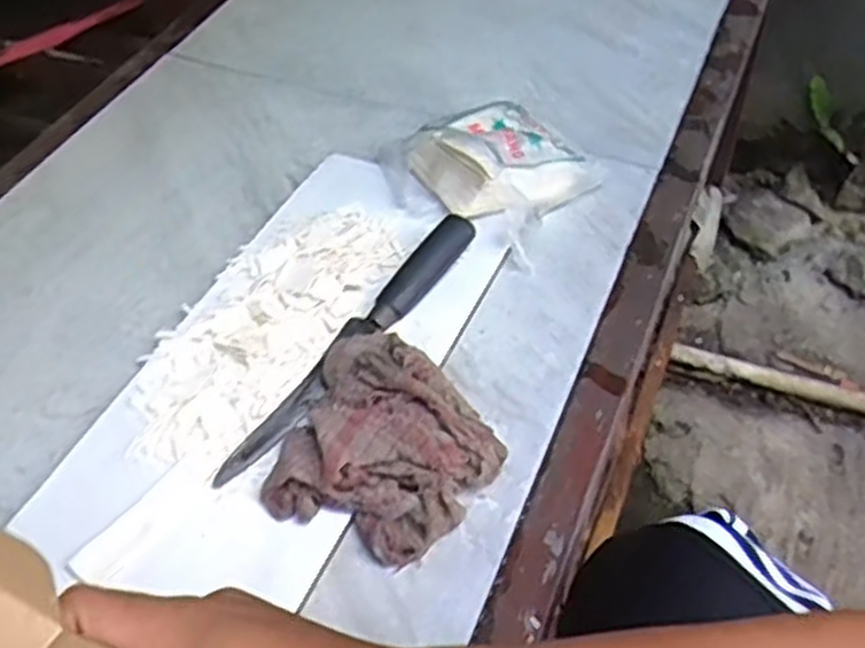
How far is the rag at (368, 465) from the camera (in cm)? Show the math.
Edges: (397, 334), (301, 524)
Actual span across the view ≈ 12.8 cm
Span in pixels = √((397 - 301)² + (524 - 334)²) = 213 px
Focal length ≈ 860 px
Depth = focal length × actual span / span in pixels = 860 × 12.8 / 213 = 51.7 cm
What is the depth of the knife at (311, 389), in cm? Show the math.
Edges: (469, 220), (219, 487)
Actual span across the view ≈ 24.4 cm
Span in pixels = √((469 - 219)² + (487 - 220)²) = 366 px
Depth = focal length × actual span / span in pixels = 860 × 24.4 / 366 = 57.3 cm
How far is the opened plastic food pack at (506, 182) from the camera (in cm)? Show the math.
Edges: (403, 146), (601, 180)
Actual span across the view ≈ 16.0 cm
Span in pixels = √((601 - 403)² + (180 - 146)²) = 201 px
Depth = focal length × actual span / span in pixels = 860 × 16.0 / 201 = 68.5 cm
